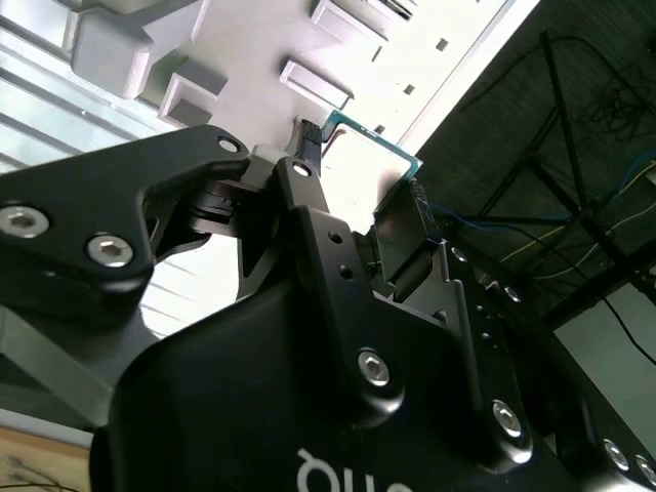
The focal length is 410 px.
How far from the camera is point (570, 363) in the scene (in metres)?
0.109

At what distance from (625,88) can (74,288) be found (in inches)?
57.80

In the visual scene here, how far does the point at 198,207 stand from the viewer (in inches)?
4.19

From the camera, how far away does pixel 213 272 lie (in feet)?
1.462

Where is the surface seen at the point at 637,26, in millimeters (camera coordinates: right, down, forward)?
(809, -568, 1045)

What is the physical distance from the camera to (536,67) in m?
1.098

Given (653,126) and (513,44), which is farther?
(653,126)

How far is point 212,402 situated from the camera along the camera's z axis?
0.058 meters

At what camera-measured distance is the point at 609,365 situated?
1.159 m

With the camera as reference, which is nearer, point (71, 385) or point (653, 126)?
point (71, 385)

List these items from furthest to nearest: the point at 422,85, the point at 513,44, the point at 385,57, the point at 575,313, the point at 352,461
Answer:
1. the point at 575,313
2. the point at 513,44
3. the point at 422,85
4. the point at 385,57
5. the point at 352,461

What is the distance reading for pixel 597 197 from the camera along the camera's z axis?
1.353 meters

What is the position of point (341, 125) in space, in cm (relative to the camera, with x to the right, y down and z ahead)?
(0.6, -4.1, 14.0)

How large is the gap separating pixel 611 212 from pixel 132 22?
161.0 cm

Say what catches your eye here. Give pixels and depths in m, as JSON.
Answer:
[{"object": "cpu", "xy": [362, 165], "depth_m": 0.150}]

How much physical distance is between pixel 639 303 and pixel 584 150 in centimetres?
48.3

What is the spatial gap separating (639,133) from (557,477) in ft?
4.932

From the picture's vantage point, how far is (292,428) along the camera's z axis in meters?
0.060
